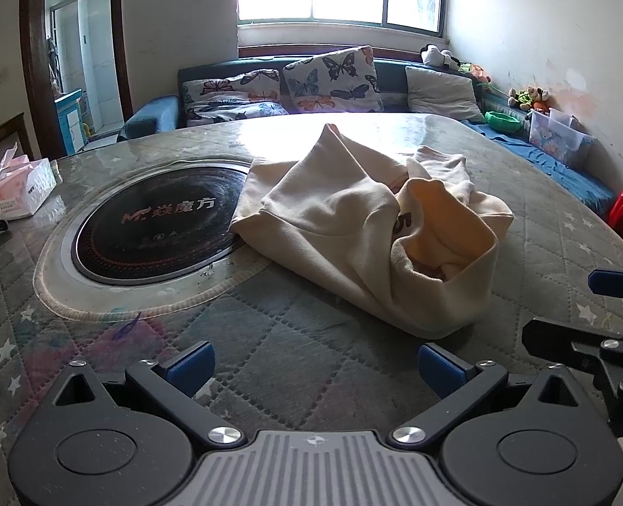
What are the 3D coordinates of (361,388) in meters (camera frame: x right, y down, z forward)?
(0.027, 0.074, 0.160)

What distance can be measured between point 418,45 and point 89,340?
3275 mm

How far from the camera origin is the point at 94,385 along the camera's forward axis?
0.070 metres

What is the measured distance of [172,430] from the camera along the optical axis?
0.060 meters

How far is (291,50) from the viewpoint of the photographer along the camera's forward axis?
2.084 metres

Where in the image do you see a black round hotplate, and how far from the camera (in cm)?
(158, 224), 30.6 cm

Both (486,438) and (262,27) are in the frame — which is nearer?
(486,438)

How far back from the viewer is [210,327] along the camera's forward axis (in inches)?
7.64

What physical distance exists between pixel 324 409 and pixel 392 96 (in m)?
2.293

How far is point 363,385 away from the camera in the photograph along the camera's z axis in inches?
6.37

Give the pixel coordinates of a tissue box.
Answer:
(17, 190)

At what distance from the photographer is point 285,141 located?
0.489 meters

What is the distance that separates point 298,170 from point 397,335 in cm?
18.6

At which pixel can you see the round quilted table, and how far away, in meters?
(273, 352), 0.180 meters

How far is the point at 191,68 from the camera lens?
1.658 meters

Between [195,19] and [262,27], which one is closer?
[195,19]

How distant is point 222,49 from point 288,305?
2.121 meters

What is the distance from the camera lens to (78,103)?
2.359 metres

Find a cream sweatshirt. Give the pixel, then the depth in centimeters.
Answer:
(371, 228), 20.4 centimeters

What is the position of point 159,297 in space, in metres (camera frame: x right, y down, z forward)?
(-0.114, 0.032, 0.216)

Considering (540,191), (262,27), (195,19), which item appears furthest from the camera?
(262,27)
